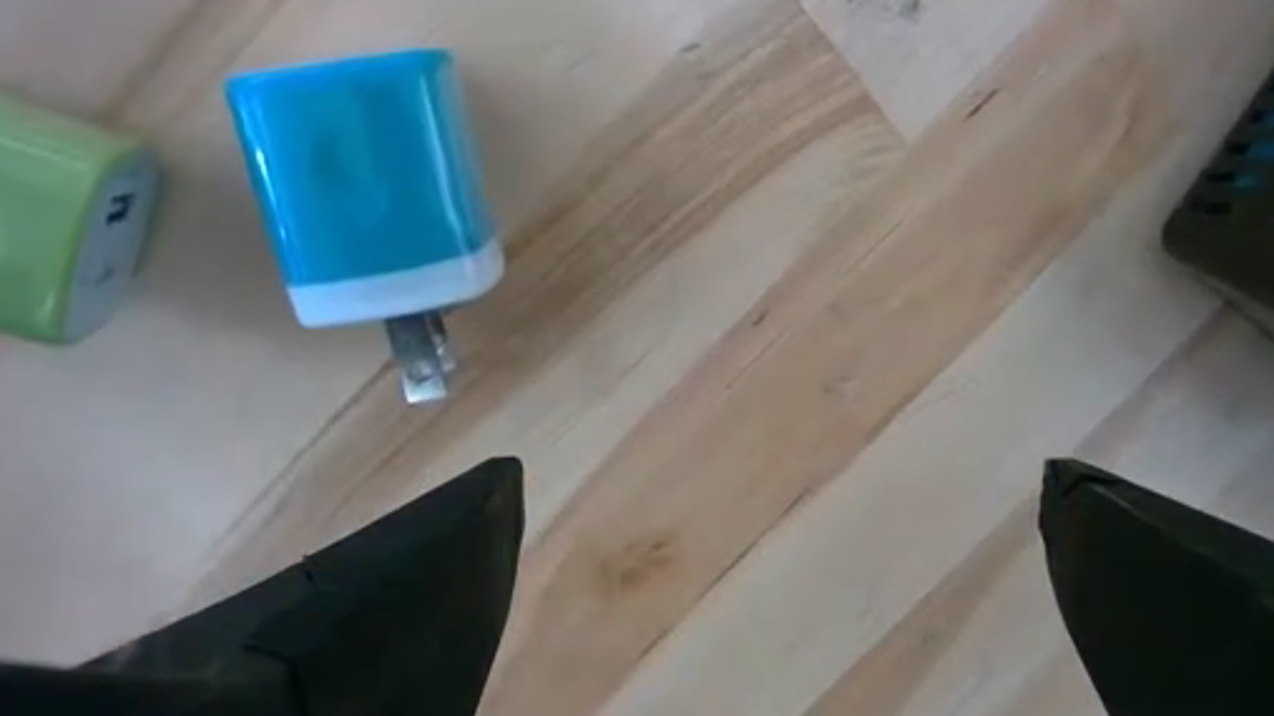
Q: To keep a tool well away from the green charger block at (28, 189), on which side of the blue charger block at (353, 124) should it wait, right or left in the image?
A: right
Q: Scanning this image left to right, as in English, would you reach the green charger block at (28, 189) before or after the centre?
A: before
